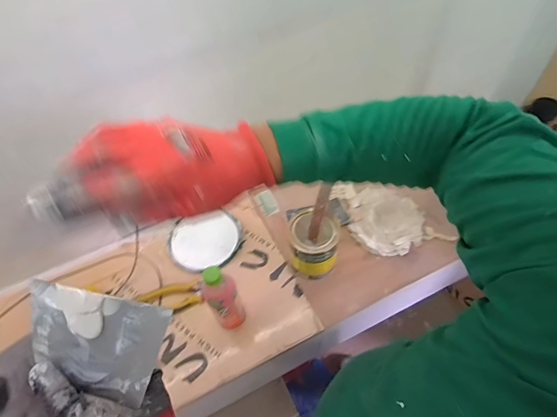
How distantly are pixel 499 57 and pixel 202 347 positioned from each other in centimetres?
87.0

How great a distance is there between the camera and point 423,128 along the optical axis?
1.115 ft

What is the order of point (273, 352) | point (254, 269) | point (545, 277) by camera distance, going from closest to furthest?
point (545, 277) → point (273, 352) → point (254, 269)

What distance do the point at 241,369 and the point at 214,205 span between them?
1.695 ft

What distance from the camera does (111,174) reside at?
244 mm

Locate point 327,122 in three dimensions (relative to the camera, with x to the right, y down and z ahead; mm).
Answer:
(46, -82, 340)

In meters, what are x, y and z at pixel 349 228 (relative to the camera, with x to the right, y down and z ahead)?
(0.170, 0.048, 0.865)

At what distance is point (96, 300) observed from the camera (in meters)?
0.338

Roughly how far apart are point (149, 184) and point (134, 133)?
54mm

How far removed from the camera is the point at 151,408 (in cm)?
35.0

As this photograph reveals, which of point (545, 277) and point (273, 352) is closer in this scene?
point (545, 277)

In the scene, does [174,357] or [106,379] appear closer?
[106,379]

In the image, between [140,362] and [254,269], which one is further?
[254,269]

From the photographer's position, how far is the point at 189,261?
84.7 centimetres

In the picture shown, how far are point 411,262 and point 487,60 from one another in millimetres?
474

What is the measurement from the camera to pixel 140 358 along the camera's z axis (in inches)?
13.26

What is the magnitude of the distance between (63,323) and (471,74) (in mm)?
902

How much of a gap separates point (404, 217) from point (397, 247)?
90mm

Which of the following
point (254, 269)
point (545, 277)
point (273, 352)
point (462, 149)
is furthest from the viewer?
point (254, 269)

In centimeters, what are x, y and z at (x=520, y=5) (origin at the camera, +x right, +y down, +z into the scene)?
(46.7, -39.2, 69.1)

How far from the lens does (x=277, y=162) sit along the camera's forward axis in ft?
1.080

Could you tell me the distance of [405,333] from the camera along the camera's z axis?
1610 millimetres

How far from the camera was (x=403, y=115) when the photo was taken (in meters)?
0.344
